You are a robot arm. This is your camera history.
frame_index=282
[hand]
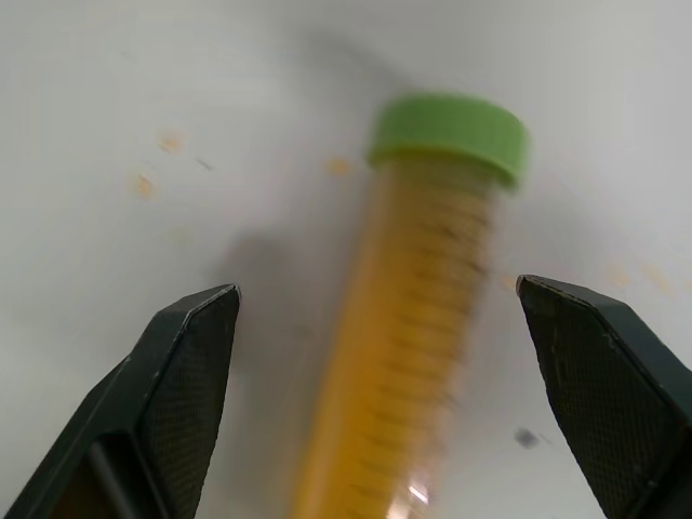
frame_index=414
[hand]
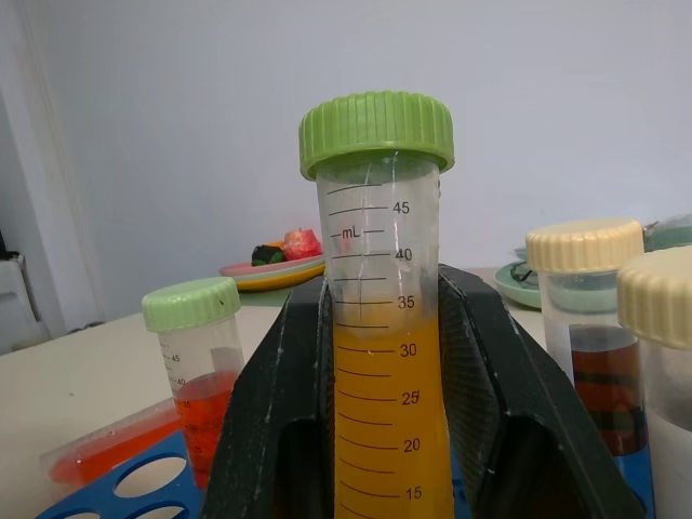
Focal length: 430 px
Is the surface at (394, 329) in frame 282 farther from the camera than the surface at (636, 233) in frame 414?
No
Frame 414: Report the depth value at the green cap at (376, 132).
7.6 centimetres
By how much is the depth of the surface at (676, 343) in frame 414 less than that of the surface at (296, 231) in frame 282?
2.6 centimetres
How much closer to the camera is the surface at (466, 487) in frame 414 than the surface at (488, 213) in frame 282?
2.1 centimetres
